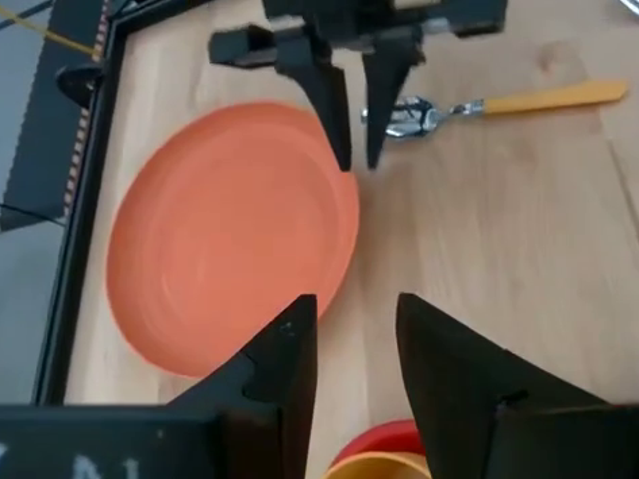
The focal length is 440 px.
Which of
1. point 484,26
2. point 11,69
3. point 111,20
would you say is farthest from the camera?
point 11,69

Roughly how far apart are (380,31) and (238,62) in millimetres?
92

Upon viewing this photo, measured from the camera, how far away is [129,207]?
1.388 ft

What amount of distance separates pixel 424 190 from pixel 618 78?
158mm

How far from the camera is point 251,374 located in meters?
0.066

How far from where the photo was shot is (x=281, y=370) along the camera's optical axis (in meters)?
0.068

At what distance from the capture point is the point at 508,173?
0.324 m

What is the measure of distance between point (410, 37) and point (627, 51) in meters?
0.189

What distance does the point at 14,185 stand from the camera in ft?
6.791

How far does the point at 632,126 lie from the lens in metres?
0.301

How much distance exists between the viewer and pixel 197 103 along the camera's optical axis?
1.584 ft

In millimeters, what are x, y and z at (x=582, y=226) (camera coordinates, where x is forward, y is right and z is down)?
(292, 178, -9)

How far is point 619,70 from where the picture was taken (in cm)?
31.7

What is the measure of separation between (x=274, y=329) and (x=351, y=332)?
253mm

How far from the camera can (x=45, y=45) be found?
7.777ft

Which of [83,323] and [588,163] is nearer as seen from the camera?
[588,163]

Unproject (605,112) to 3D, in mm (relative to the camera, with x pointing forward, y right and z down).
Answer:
(311, 206, -91)

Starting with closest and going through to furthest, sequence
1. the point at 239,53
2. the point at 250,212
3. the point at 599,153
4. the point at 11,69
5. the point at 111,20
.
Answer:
1. the point at 239,53
2. the point at 599,153
3. the point at 250,212
4. the point at 111,20
5. the point at 11,69

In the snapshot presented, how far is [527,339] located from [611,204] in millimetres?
107

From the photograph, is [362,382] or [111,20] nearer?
[362,382]

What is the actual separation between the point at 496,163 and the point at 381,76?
126 mm

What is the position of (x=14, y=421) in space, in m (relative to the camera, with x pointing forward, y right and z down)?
(0.035, -0.025, 0.015)

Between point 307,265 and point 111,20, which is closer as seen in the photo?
point 307,265
